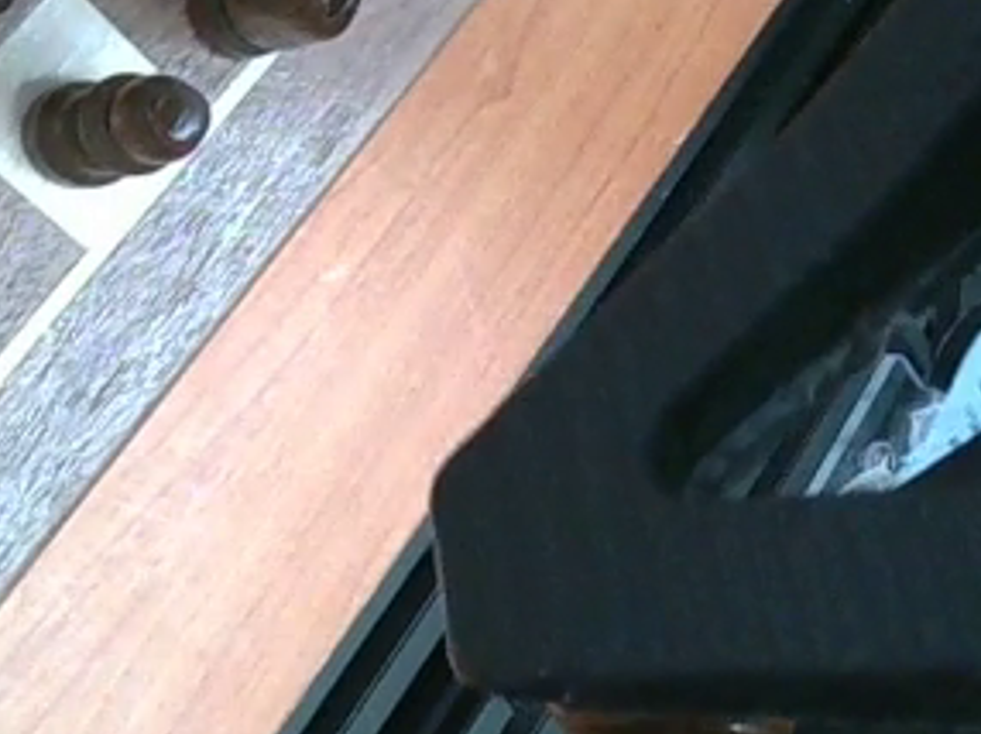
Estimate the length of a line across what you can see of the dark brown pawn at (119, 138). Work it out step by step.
Real size ≈ 1.3 cm
Endpoints: (108, 81), (127, 175)
Apparent size = sqrt((127 - 108)^2 + (175 - 81)^2) = 96 px
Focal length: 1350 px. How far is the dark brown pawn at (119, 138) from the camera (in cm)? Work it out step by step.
Depth = focal length * real size / apparent size = 1350 * 1.3 / 96 = 18.3 cm
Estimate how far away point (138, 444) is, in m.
0.252
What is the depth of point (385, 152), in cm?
28.0
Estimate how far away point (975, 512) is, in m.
0.063
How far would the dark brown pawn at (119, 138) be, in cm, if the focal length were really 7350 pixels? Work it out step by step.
Depth = focal length * real size / apparent size = 7350 * 1.3 / 96 = 99.5 cm
